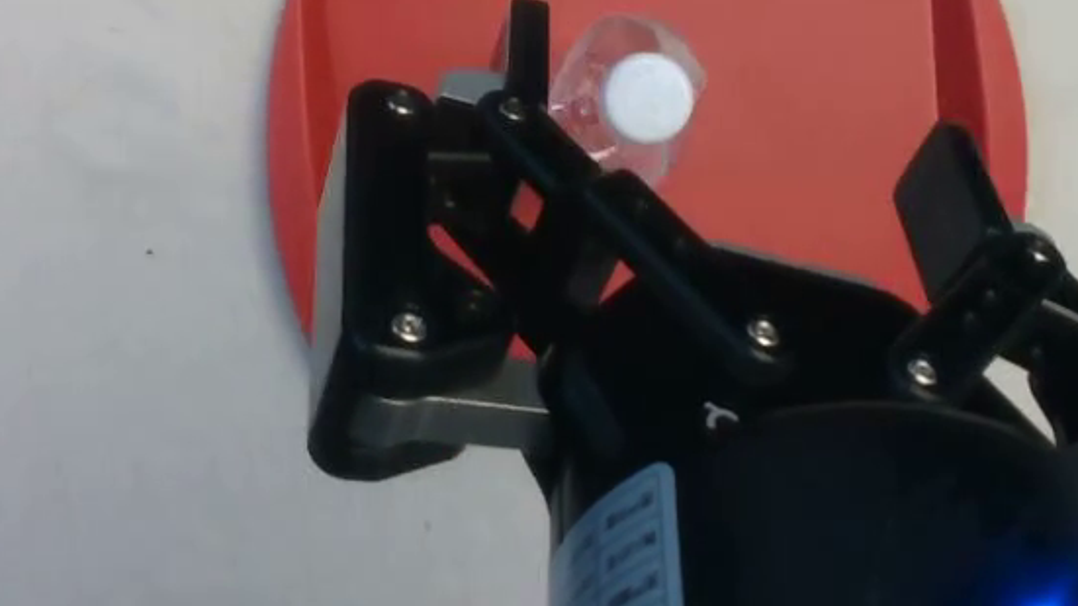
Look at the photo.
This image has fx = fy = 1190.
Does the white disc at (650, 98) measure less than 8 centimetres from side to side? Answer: Yes.
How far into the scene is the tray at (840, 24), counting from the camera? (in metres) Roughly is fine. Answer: Roughly 0.64 metres.
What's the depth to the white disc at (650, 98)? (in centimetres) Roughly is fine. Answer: Roughly 42 centimetres.
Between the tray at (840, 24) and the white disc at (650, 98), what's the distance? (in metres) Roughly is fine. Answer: Roughly 0.26 metres.
